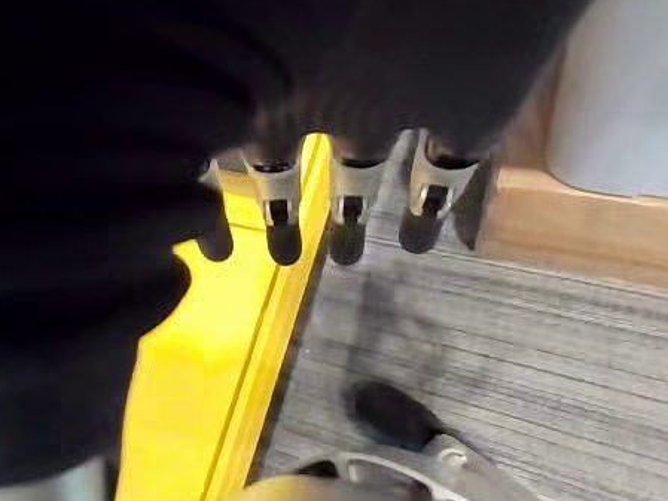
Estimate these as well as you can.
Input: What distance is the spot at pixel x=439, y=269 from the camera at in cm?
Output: 63.2 centimeters
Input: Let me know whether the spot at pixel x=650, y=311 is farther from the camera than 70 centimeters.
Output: no
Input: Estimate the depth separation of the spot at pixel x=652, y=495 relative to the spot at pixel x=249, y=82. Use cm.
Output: 46.4 centimeters
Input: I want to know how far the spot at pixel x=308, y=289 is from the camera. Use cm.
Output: 64.9 centimeters
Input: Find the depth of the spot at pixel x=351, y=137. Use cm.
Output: 11.8 centimeters
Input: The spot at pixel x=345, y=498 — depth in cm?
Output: 11.8 centimeters
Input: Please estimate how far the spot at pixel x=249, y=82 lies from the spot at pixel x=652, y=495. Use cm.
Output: 65.4 centimeters
